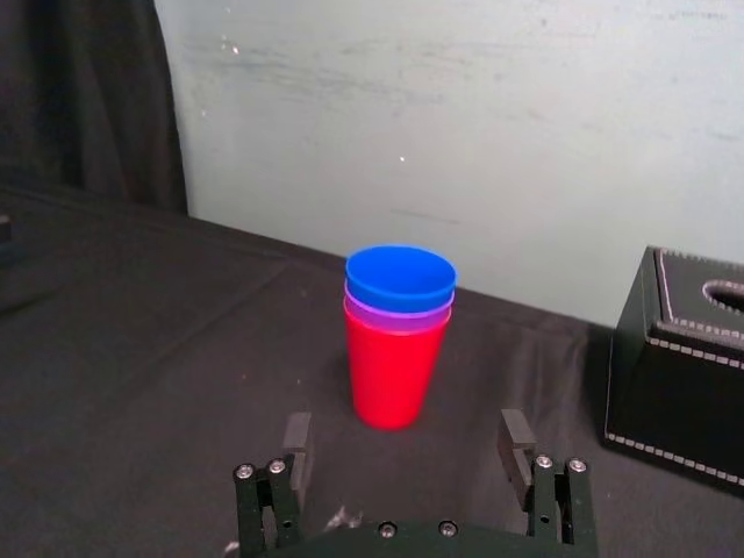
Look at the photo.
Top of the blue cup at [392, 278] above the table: 10 cm
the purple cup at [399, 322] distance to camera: 24 cm
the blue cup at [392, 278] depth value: 29 cm
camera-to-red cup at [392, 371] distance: 26 cm
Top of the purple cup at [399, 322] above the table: 9 cm
